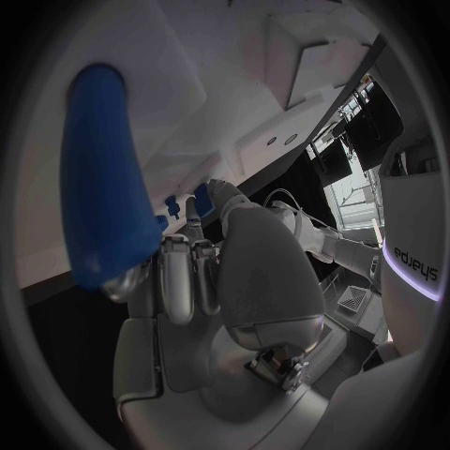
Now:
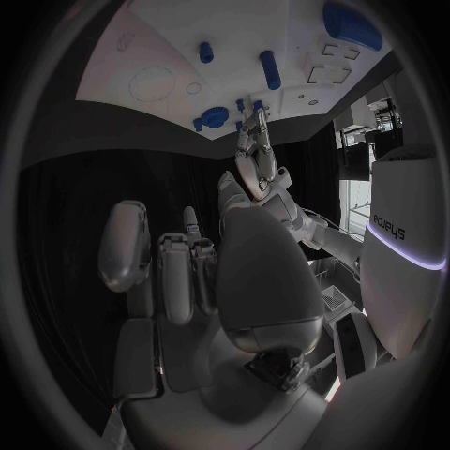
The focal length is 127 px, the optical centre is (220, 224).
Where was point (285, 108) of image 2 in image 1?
[249, 165]
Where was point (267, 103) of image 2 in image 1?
[218, 178]
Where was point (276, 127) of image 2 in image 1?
[245, 185]
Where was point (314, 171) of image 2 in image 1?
[297, 194]
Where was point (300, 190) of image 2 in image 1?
hidden
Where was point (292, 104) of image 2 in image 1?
[260, 156]
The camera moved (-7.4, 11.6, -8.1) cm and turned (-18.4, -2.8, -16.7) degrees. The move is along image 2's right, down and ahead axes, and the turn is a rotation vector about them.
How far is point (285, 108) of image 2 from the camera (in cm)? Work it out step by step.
In image 1: (249, 165)
Lens distortion: too large to triangulate
Depth by eye ≈ 23.1 cm
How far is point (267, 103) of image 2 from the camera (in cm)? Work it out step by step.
In image 1: (218, 178)
Lens distortion: too large to triangulate
Depth by eye ≈ 20.9 cm
